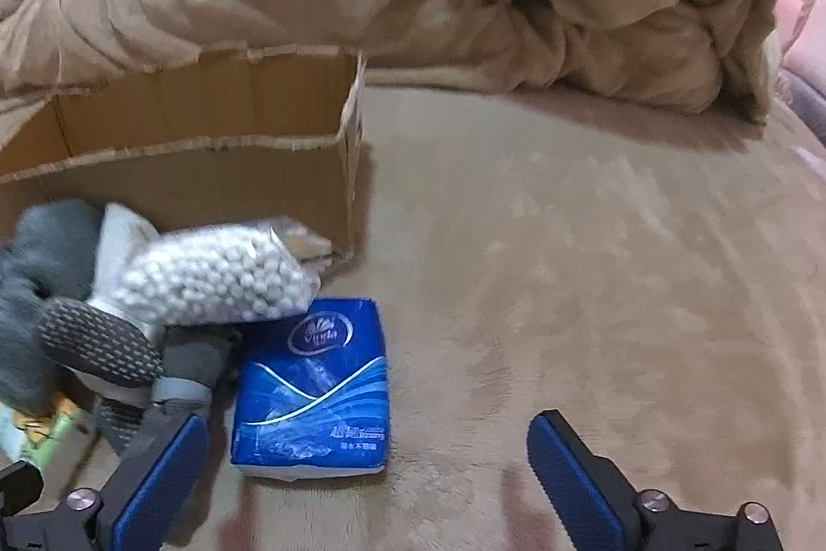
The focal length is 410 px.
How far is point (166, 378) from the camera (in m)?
0.140
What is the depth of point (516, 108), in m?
0.321
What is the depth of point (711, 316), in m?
0.181
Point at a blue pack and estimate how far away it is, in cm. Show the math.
Position in the image: (311, 405)
Edge pixels: (239, 389), (387, 389)
Apparent size = 387 - 239 = 148 px
Physical size: about 5.6 cm
Depth = focal length * physical size / apparent size = 410 * 5.6 / 148 = 15.5 cm
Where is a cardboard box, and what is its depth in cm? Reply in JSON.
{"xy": [281, 151], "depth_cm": 15.2}
